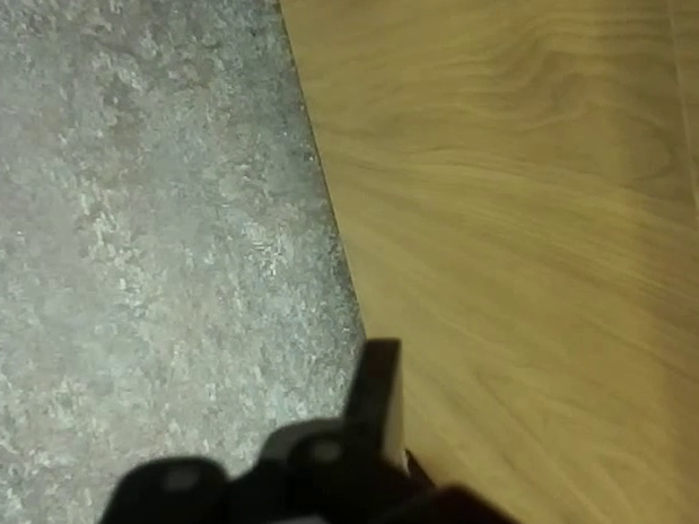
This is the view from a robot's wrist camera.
What's the distance from my viewpoint to the point at (208, 32)? Answer in a sentence.
The camera is 80.2cm from the point at (208, 32).
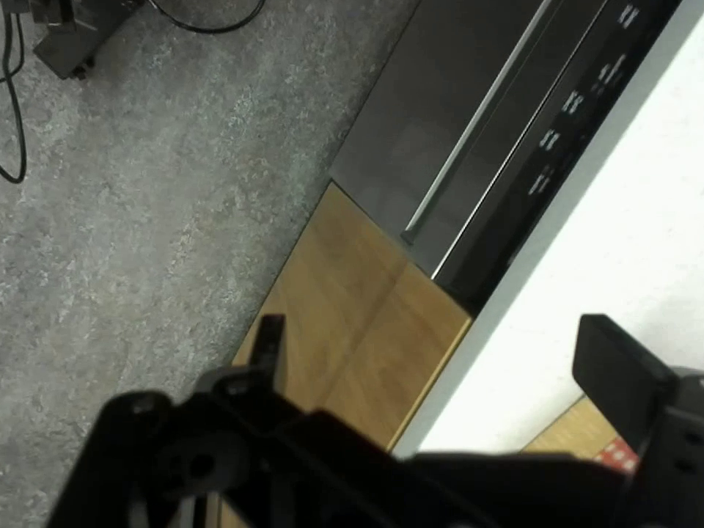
What's the distance from my viewpoint to the point at (697, 183)? Answer in a sentence.
The camera is 37.8cm from the point at (697, 183).
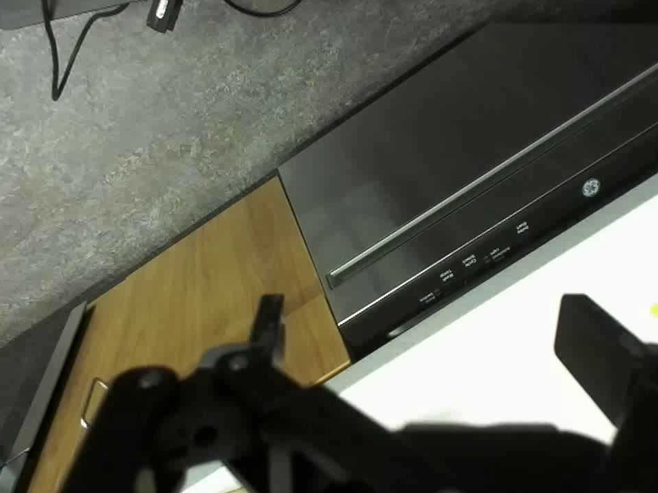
What's the distance from my viewpoint to the point at (325, 263)? Answer in a sentence.
The camera is 70.9cm from the point at (325, 263).
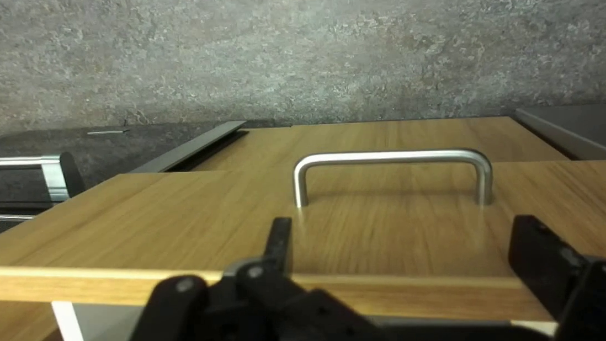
What's the distance from my viewpoint to the point at (464, 124)? Answer in a sentence.
The camera is 74.2cm from the point at (464, 124).
